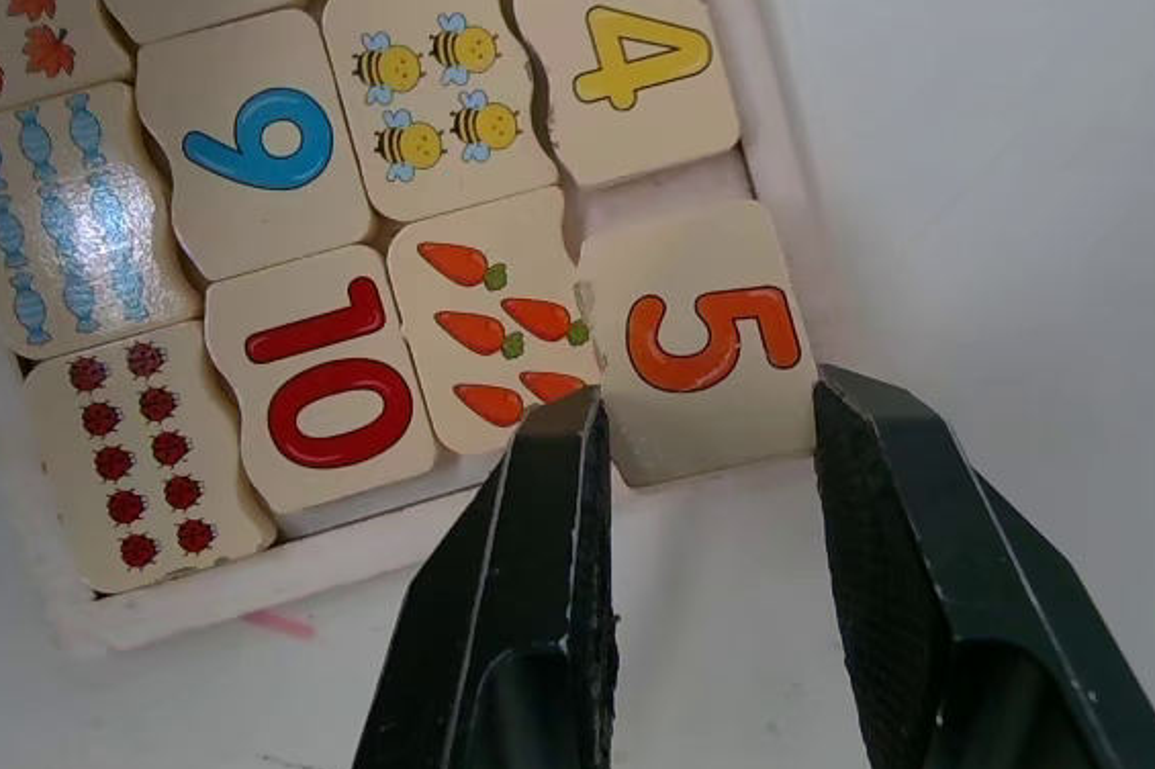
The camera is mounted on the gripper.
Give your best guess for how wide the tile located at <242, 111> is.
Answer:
0.025 m
